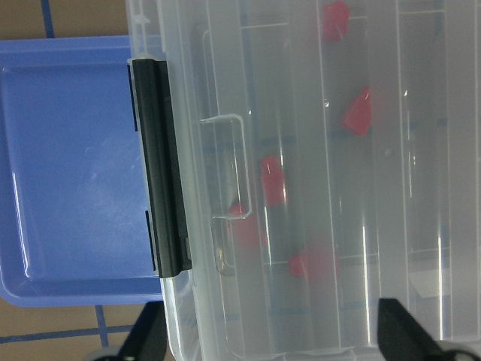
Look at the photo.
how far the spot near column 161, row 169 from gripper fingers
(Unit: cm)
about 15.1 cm

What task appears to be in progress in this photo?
Possibly handling a clear container or its contents

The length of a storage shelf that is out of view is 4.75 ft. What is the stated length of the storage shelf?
4.75 ft

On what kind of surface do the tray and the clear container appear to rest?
They appear to rest on a brownish surface marked with dark blue lines.

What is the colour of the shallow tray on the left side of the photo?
The shallow tray is blue.

